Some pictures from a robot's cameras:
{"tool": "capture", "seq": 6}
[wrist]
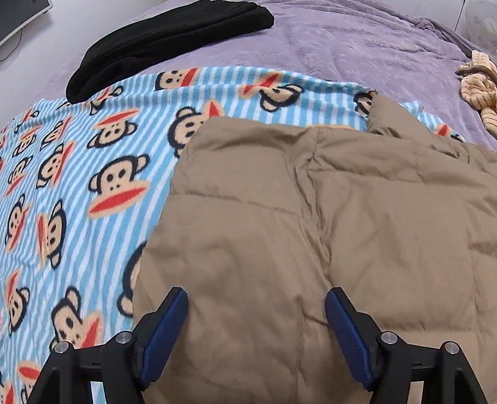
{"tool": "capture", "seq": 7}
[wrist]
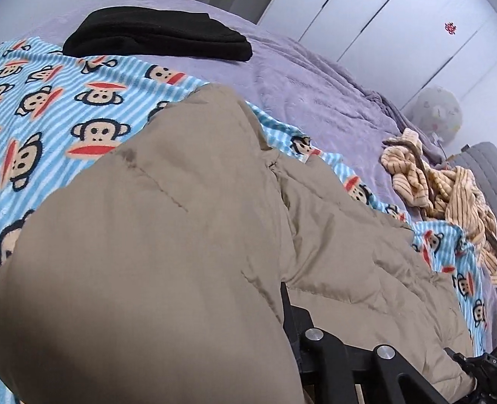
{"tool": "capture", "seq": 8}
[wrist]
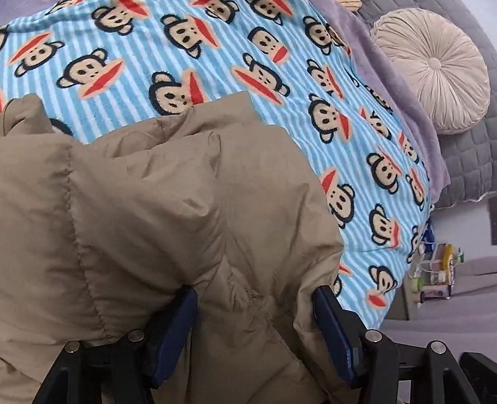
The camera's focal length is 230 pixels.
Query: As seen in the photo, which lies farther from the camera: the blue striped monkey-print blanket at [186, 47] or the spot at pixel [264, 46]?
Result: The more distant is the spot at pixel [264, 46].
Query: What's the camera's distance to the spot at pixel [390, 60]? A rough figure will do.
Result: 40 centimetres, roughly.
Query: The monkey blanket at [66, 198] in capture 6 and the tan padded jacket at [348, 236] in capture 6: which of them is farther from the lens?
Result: The monkey blanket is further away.
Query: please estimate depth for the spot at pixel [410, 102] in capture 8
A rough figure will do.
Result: It's 42 centimetres away.
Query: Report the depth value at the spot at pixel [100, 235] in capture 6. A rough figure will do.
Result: 19 centimetres or so.
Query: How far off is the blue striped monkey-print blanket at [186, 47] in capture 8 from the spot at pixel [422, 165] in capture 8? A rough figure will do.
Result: Around 51 centimetres, point to point.
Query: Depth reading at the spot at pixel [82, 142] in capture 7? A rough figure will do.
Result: Its depth is about 21 centimetres.
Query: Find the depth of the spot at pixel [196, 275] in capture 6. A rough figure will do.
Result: 12 centimetres or so.
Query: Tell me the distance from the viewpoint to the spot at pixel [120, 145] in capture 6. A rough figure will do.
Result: About 25 centimetres.
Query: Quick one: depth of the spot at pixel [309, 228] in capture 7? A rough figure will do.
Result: That's 17 centimetres.
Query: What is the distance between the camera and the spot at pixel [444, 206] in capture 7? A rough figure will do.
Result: Close to 54 centimetres.
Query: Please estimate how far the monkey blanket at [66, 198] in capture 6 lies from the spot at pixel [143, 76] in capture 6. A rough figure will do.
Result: approx 22 centimetres
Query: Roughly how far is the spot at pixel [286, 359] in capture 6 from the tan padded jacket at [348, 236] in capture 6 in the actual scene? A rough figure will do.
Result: My estimate is 8 centimetres.
